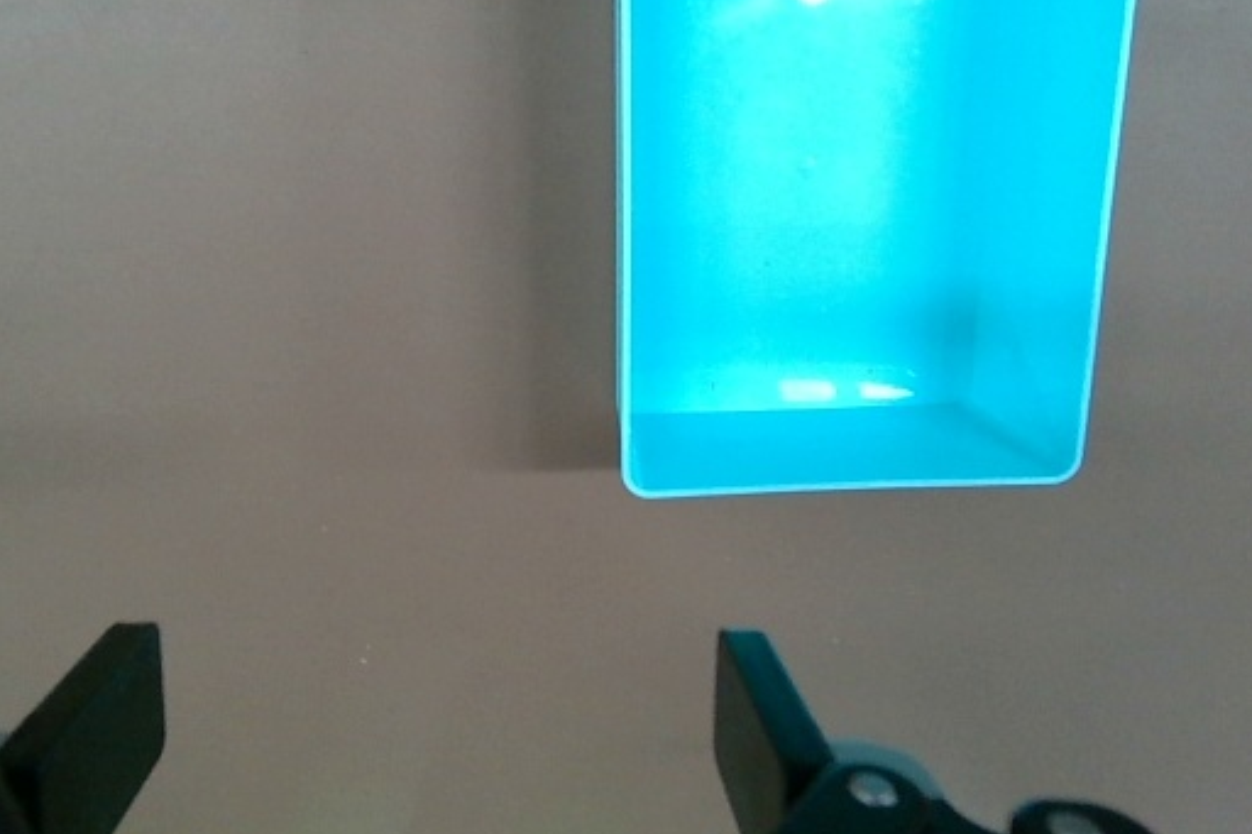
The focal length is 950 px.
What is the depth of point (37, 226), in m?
0.553
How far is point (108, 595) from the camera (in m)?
0.607
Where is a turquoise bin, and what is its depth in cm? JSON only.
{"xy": [876, 20], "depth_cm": 53.7}
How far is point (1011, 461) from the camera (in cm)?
50.8
